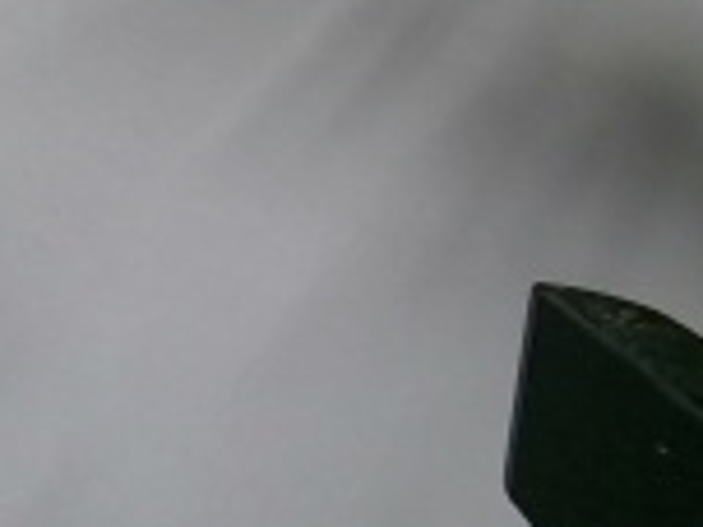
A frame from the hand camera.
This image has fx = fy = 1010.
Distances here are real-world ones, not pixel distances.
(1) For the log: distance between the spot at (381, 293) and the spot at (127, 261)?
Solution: approximately 65 millimeters
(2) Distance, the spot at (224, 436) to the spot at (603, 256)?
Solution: approximately 139 millimeters
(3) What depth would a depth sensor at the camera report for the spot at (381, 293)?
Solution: approximately 250 millimeters
